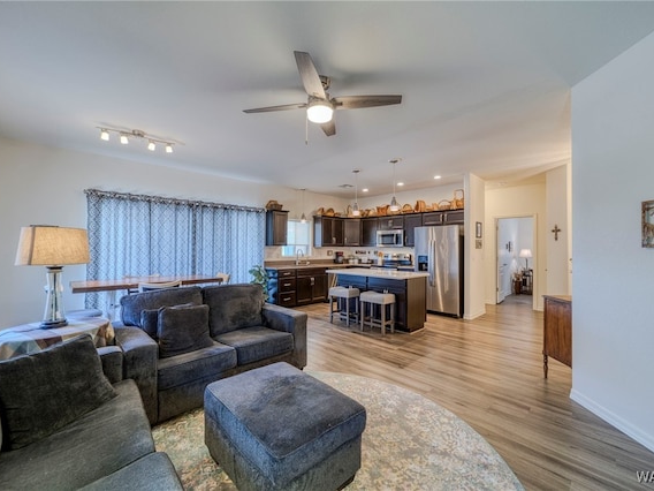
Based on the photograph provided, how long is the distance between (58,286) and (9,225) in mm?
2730

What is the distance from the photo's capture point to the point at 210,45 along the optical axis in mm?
2021

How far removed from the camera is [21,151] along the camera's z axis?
3913 mm

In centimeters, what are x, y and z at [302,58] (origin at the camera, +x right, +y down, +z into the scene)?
(-15, -114, 174)

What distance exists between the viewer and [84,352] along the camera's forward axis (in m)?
1.67

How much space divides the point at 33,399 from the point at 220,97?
253 centimetres

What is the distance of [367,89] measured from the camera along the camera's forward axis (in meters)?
2.53

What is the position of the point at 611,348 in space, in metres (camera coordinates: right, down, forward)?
(2.19, 0.79, 2.16)

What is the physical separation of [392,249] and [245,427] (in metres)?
6.43

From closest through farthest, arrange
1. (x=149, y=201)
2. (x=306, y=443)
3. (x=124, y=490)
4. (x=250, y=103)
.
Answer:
1. (x=124, y=490)
2. (x=306, y=443)
3. (x=250, y=103)
4. (x=149, y=201)

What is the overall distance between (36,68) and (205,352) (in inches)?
103

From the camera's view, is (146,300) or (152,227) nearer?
(146,300)

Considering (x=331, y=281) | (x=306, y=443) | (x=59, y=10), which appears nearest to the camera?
(x=306, y=443)

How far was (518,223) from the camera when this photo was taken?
859cm

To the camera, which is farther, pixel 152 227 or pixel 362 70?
pixel 152 227

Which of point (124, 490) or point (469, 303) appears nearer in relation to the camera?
point (124, 490)

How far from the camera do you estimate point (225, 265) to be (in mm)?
5760

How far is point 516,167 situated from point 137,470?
19.6 ft

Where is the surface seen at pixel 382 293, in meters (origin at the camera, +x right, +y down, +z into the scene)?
(0.92, 0.78, 4.68)

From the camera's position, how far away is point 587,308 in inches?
93.3

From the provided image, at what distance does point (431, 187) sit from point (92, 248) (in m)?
6.53

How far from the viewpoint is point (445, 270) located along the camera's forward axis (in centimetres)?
557

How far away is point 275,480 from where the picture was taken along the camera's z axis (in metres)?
1.29
